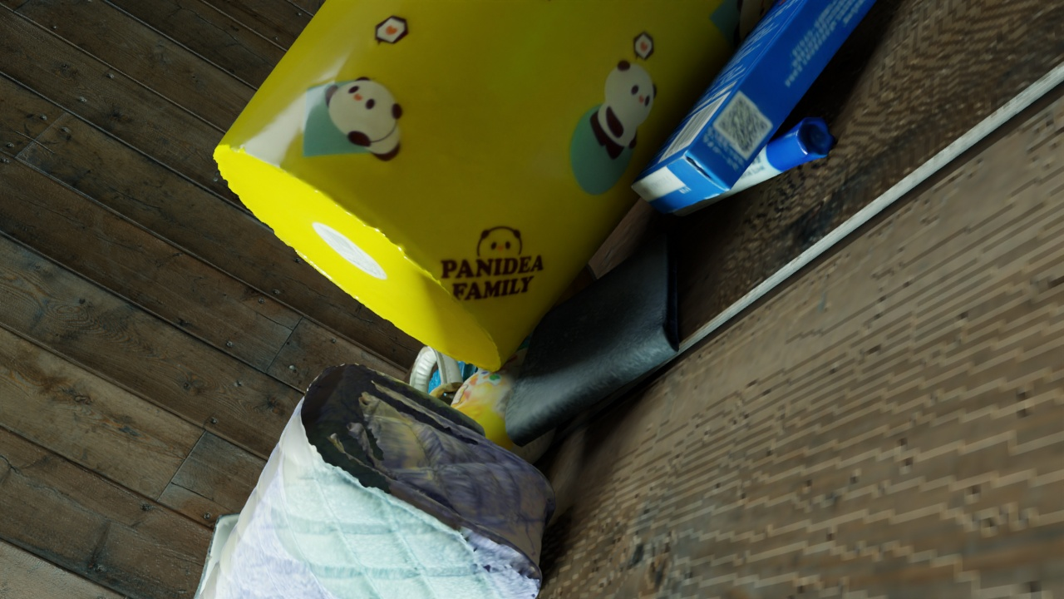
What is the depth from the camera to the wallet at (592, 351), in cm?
40.0
